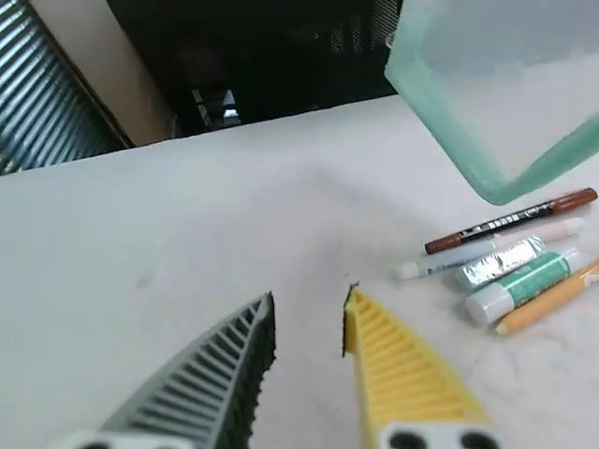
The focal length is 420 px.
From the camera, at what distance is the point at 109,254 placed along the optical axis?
0.38m

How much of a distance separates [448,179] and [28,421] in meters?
0.37

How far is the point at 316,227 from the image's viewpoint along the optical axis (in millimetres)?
364

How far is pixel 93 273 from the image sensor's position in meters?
0.36

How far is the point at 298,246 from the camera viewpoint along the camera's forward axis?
35.1 centimetres

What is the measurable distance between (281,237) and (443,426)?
28.5 centimetres

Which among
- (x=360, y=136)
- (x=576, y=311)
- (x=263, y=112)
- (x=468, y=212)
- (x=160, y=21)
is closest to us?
(x=576, y=311)

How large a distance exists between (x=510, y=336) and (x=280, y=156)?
0.910ft

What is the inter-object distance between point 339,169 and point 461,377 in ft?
0.74

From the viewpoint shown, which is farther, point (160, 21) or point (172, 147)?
point (160, 21)

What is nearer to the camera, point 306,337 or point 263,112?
point 306,337

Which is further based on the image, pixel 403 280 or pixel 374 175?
pixel 374 175

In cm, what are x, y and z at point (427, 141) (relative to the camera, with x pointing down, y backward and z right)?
(-8.5, -42.7, 13.0)

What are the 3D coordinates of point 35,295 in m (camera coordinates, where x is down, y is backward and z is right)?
(0.058, -0.355, -0.220)

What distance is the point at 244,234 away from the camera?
1.219 ft

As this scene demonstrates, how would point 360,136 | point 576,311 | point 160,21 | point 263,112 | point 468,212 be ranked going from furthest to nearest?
point 160,21 > point 263,112 > point 360,136 > point 468,212 > point 576,311

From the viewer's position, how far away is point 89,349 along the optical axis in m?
0.31

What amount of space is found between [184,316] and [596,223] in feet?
1.04

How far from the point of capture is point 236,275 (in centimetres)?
33.8

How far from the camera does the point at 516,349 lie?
0.26 m

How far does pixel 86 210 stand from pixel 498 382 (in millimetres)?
393

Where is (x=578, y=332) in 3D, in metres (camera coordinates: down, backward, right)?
(0.066, -0.261, 0.173)

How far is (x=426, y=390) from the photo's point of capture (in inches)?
3.68
